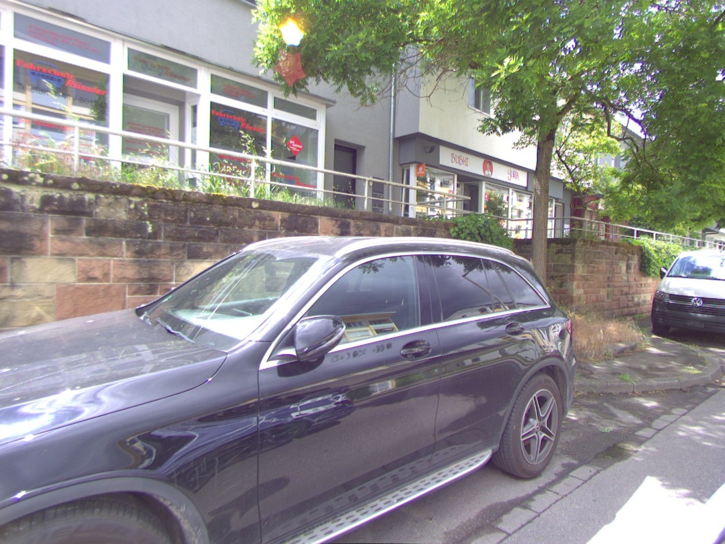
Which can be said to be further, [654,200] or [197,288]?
[654,200]

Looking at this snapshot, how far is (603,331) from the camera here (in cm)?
671

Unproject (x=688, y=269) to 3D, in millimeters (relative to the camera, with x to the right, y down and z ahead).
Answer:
(7918, -45, 10767)

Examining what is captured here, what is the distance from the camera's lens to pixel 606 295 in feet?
33.7

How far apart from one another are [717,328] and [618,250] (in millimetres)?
2623

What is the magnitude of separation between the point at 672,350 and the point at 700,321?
250 centimetres

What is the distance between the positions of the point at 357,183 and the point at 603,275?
6.14 m

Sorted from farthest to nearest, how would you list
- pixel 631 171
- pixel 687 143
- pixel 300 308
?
pixel 631 171 → pixel 687 143 → pixel 300 308

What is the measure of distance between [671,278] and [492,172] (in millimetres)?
5903

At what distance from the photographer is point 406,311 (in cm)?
399

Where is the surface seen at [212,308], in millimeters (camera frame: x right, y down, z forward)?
(-1019, 235, 3075)

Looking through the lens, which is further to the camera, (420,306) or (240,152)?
(240,152)

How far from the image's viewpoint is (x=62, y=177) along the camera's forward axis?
3540 millimetres

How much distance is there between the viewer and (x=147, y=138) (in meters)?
4.13

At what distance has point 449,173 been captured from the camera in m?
13.4

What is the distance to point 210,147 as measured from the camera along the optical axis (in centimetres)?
440

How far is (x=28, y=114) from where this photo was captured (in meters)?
3.51

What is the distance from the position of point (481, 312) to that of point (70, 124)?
11.9ft

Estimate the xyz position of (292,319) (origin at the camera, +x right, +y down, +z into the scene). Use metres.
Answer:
(-0.60, 0.39, 3.88)

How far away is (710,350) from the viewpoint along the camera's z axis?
8182mm

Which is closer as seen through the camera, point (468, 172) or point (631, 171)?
point (631, 171)

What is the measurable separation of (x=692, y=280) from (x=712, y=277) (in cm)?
35

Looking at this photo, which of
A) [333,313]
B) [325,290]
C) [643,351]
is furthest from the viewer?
[643,351]
